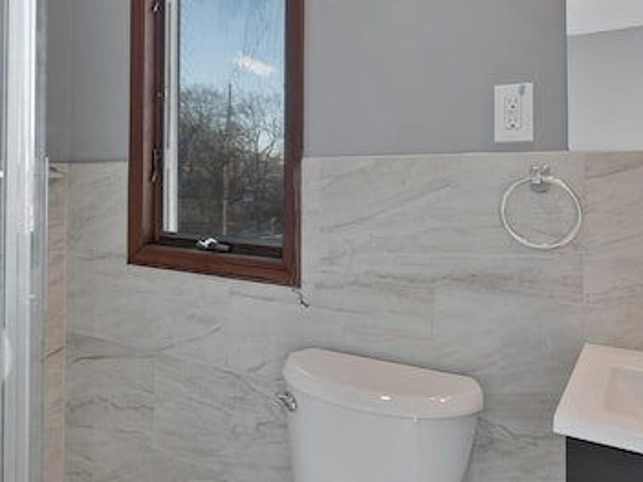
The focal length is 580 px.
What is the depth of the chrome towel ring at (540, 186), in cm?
119.8
